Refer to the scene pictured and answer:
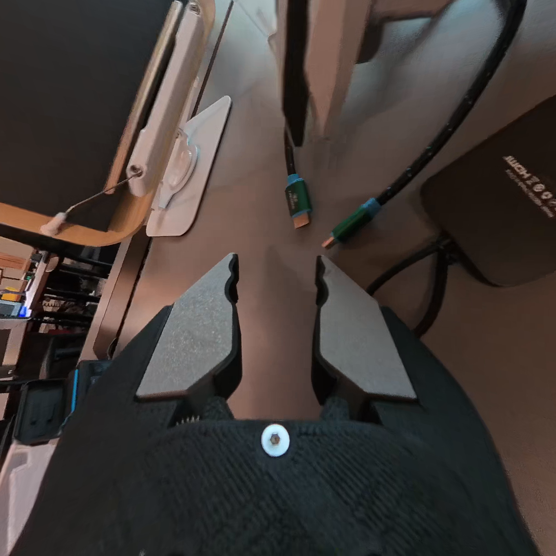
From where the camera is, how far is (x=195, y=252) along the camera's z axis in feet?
0.969

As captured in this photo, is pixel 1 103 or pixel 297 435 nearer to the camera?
pixel 297 435

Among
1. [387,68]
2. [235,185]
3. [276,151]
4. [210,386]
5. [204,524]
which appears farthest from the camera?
[235,185]

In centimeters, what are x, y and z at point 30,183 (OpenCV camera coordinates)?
(-20.9, -8.0, 19.7)

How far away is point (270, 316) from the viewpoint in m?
0.191

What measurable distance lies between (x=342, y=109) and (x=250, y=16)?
0.762 ft

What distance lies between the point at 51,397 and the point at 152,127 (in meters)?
0.355

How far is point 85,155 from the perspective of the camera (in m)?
0.210

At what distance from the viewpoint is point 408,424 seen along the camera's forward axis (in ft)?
0.184

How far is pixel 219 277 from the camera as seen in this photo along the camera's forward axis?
0.109 meters

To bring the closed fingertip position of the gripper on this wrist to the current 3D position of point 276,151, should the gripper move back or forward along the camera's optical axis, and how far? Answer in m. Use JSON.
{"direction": "forward", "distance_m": 0.091}

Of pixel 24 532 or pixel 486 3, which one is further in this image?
pixel 486 3

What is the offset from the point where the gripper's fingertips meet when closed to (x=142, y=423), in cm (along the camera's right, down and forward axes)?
(-3.2, 5.0, -9.6)

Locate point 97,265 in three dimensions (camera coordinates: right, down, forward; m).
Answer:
(-1.132, -0.081, 1.462)

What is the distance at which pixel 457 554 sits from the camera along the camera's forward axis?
3.7 centimetres

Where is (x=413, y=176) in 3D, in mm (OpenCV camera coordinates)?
(80, -60, 137)

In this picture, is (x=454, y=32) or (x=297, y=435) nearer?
(x=297, y=435)

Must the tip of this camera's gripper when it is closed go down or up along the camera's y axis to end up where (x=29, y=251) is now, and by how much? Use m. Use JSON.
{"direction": "up", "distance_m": 0.376}

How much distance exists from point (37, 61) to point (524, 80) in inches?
14.14

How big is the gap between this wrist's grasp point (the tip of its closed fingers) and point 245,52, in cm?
39.3

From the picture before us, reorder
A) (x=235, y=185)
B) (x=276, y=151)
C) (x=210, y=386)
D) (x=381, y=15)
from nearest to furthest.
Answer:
1. (x=210, y=386)
2. (x=381, y=15)
3. (x=276, y=151)
4. (x=235, y=185)

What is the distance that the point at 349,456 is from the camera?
1.87 inches

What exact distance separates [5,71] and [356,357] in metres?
0.346

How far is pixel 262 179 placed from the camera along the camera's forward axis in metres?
0.246

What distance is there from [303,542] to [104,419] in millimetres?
51

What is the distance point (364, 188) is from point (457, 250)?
77 millimetres

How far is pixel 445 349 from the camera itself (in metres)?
0.114
